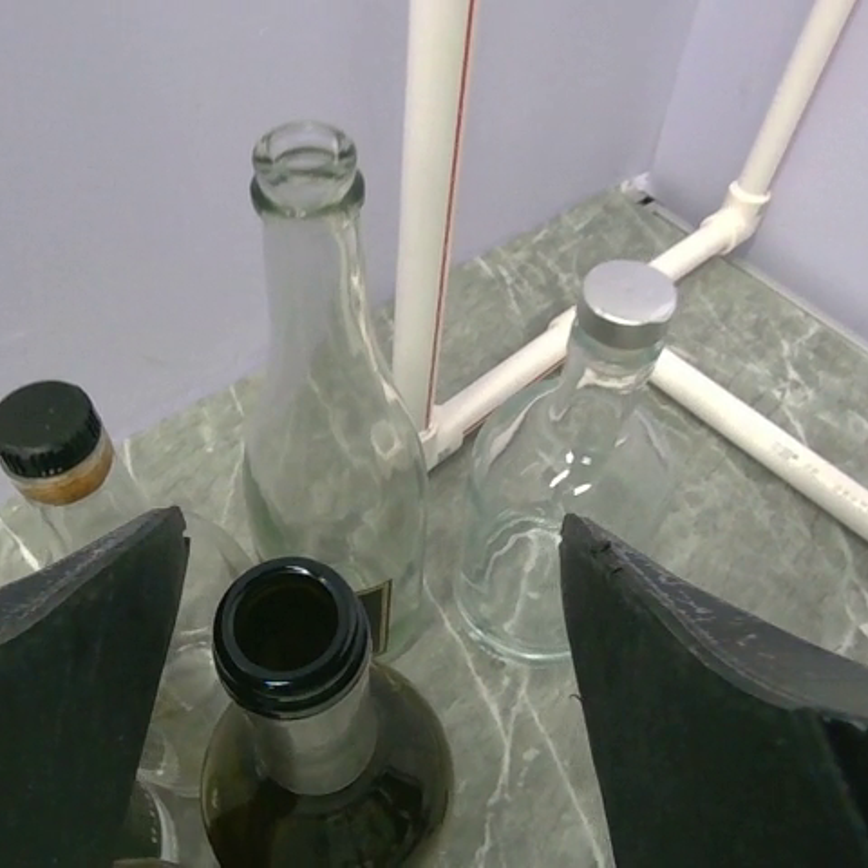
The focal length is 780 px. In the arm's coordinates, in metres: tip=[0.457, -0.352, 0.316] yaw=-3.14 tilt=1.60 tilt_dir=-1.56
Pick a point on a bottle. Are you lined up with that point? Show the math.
Bottle: at (328, 773)
Spot straight below the gripper: (374, 698)
Offset right in the picture: about -0.009 m
Offset up in the picture: about -0.028 m
Picture right, in the arm's axes = (cos(yaw), sin(yaw)) = (cos(-3.14), sin(-3.14)) = (-1.000, -0.002)
Picture up, in the arm's axes = (-sin(yaw), cos(yaw)) = (0.002, -1.000)
Move = offset right * picture right + offset up * picture up = -0.009 * (-1.000, -0.002) + (-0.028) * (0.002, -1.000) = (0.009, 0.028) m
Goal = tip + move = (0.457, -0.352) + (0.009, 0.028) = (0.466, -0.324) m
Distance to move = sqrt(0.009^2 + 0.028^2) = 0.029 m
Lined up (within 0.02 m)? 0.029 >= 0.02, so no
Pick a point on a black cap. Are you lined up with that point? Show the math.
Black cap: at (46, 424)
Spot straight below the gripper: (374, 698)
Offset right in the picture: about -0.091 m
Offset up in the picture: about 0.055 m
Picture right, in the arm's axes = (cos(yaw), sin(yaw)) = (cos(-3.14), sin(-3.14)) = (-1.000, -0.002)
Picture up, in the arm's axes = (-sin(yaw), cos(yaw)) = (0.002, -1.000)
Move = offset right * picture right + offset up * picture up = -0.091 * (-1.000, -0.002) + 0.055 * (0.002, -1.000) = (0.091, -0.055) m
Goal = tip + move = (0.457, -0.352) + (0.091, -0.055) = (0.548, -0.407) m
Distance to move = sqrt(0.091^2 + (-0.055)^2) = 0.106 m
Lined up (within 0.02 m)? 0.106 >= 0.02, so no
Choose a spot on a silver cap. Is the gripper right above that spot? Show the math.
Silver cap: at (626, 308)
Spot straight below the gripper: (374, 698)
Offset right in the picture: about 0.081 m
Offset up in the picture: about 0.122 m
Picture right, in the arm's axes = (cos(yaw), sin(yaw)) = (cos(-3.14), sin(-3.14)) = (-1.000, -0.002)
Picture up, in the arm's axes = (-sin(yaw), cos(yaw)) = (0.002, -1.000)
Move = offset right * picture right + offset up * picture up = 0.081 * (-1.000, -0.002) + 0.122 * (0.002, -1.000) = (-0.081, -0.122) m
Goal = tip + move = (0.457, -0.352) + (-0.081, -0.122) = (0.376, -0.474) m
Distance to move = sqrt((-0.081)^2 + (-0.122)^2) = 0.146 m
Lined up (within 0.02 m)? 0.146 >= 0.02, so no
